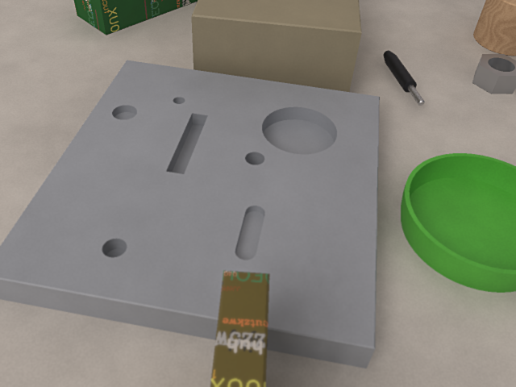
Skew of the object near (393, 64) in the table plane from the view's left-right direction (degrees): 79
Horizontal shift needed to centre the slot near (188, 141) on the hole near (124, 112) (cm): 4
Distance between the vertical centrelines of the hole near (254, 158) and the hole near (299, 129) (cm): 3
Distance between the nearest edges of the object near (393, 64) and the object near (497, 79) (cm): 4
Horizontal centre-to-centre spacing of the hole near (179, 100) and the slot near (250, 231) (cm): 10
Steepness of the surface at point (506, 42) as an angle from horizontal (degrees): 90
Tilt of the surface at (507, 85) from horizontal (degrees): 90
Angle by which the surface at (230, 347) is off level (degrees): 0
